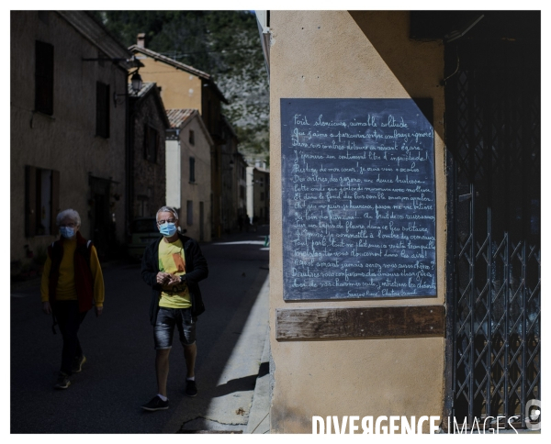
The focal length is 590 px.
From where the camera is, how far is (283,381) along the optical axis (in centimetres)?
406

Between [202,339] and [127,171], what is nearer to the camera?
[202,339]

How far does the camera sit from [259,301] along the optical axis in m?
11.0

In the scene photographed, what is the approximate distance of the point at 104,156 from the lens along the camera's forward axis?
806 inches

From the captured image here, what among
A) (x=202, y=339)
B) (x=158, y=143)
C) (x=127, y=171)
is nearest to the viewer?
(x=202, y=339)

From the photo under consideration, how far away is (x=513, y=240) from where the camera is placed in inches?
169

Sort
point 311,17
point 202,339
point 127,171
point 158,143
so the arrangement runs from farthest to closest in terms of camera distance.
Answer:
point 158,143 > point 127,171 > point 202,339 > point 311,17

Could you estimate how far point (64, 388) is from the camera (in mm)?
5375

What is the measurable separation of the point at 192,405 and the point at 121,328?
3.37m

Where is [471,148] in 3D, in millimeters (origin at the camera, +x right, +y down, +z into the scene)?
(1416, -534, 4254)

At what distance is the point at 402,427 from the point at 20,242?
40.8 feet

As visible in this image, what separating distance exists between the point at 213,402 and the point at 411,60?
10.7 feet

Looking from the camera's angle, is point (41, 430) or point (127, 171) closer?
point (41, 430)

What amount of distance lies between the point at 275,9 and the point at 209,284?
31.1ft

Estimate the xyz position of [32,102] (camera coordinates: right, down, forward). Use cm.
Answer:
(-618, -305, 1498)

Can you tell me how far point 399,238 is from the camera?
4.15m

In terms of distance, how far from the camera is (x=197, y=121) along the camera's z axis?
34.7 meters

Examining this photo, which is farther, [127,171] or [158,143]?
[158,143]

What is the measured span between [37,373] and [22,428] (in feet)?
5.35

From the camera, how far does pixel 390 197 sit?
414 centimetres

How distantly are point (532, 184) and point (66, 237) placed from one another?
412 cm

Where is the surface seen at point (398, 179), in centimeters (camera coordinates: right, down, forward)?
(86, -30, 414)

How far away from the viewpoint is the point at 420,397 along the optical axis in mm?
4133
